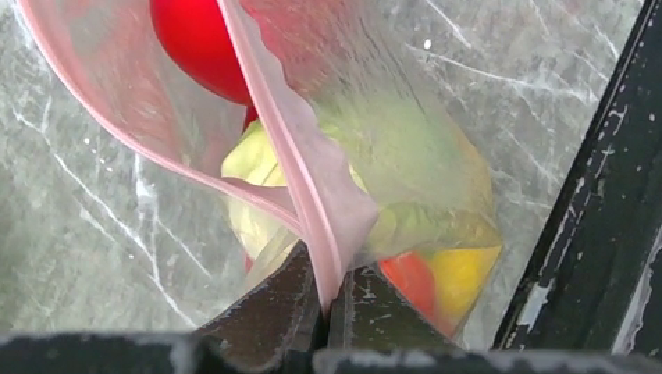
**Give me the range from the camera to the point at [269, 339]. Answer in a sentence.**
The image puts the point at [269, 339] at a depth of 0.078 m.

**What's the distance to the point at [591, 348] from the camera position? Tell me briefly.**
The depth of the point at [591, 348] is 0.383 m.

**I want to know how far the point at [253, 337] is from the point at [615, 298]. Answer in a sentence.**
The distance separating the point at [253, 337] and the point at [615, 298] is roughly 0.372 m.

